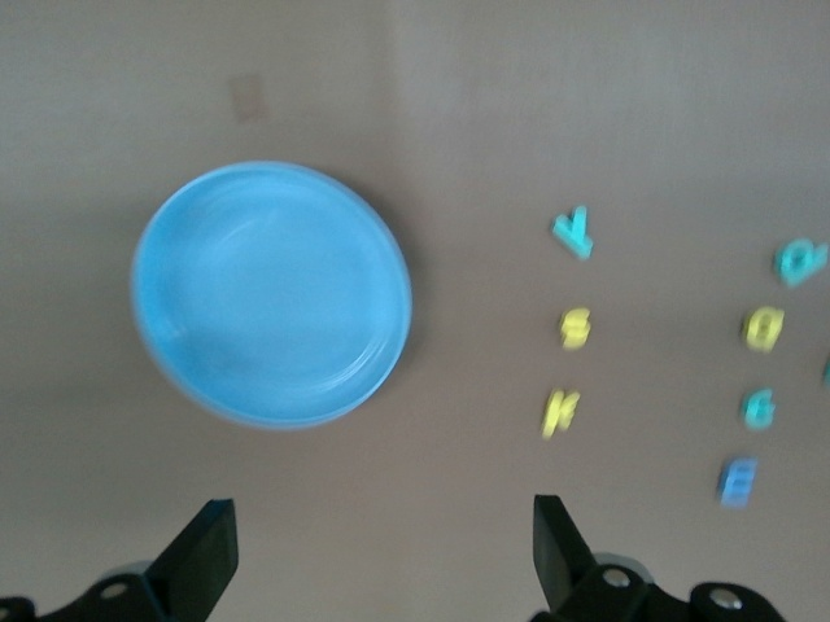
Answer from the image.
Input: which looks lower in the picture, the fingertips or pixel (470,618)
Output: Pixel (470,618).
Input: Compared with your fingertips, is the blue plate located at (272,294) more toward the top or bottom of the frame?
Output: Top.
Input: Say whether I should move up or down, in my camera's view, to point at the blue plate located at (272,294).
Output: Up.
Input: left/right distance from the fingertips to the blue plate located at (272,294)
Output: Left by 10.0cm.
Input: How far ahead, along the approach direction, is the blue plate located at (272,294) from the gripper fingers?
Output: 22.0cm.
